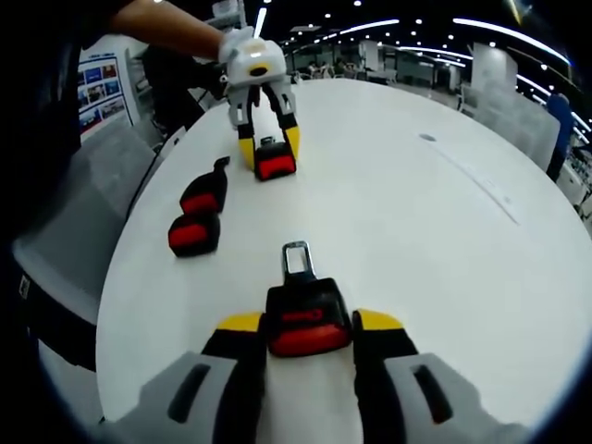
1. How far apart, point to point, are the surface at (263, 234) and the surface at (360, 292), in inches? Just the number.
4.0
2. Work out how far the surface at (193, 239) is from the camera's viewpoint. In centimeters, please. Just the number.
15.3
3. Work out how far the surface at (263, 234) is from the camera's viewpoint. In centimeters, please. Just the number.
18.1
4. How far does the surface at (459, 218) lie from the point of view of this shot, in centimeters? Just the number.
16.5
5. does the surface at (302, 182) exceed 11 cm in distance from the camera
yes
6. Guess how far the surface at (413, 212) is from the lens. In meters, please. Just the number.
0.179
